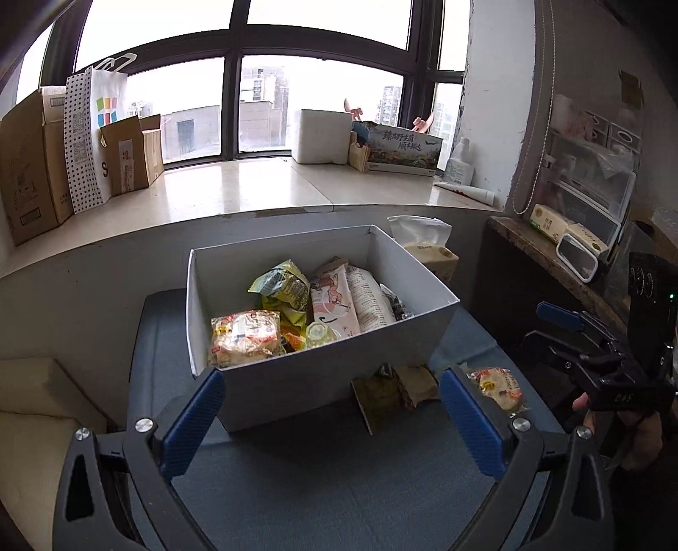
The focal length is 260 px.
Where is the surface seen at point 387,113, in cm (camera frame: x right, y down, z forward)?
(22.5, -76.2, 89.7)

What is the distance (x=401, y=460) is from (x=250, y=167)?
78.2 centimetres

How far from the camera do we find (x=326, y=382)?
0.26m

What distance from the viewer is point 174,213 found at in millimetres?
387

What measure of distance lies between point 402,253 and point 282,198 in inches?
9.99

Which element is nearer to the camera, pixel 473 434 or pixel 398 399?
pixel 473 434

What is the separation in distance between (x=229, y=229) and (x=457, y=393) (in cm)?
41.6

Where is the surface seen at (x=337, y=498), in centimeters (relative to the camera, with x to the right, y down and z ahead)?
(0.3, 20.8, 20.4)

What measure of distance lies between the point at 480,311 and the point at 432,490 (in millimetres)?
886

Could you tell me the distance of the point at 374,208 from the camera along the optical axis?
0.49m

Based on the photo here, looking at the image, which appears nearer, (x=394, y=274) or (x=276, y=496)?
(x=276, y=496)

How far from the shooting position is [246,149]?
2.678 feet

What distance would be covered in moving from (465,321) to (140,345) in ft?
1.81

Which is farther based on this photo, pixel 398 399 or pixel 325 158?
pixel 325 158

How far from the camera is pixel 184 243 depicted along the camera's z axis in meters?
0.39

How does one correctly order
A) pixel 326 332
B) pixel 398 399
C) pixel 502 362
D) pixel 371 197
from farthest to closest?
pixel 371 197 → pixel 502 362 → pixel 326 332 → pixel 398 399

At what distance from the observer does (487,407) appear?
7.5 cm

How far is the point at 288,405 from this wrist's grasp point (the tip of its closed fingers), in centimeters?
16.0

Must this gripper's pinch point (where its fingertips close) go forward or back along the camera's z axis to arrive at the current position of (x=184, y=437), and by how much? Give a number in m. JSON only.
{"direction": "back", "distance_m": 0.062}

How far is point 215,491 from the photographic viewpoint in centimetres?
19.0

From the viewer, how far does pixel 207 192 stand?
0.48 meters

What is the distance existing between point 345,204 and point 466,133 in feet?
2.00

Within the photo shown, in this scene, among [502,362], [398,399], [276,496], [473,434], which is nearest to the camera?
[473,434]

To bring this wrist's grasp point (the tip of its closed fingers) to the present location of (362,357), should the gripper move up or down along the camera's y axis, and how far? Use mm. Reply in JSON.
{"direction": "down", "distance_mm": 30}

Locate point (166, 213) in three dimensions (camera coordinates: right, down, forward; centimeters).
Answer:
(-30.7, -14.6, 38.8)

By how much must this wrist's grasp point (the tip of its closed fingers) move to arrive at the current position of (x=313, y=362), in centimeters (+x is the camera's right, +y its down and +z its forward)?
(-1.8, 2.6, 9.2)

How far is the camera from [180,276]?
1.370 feet
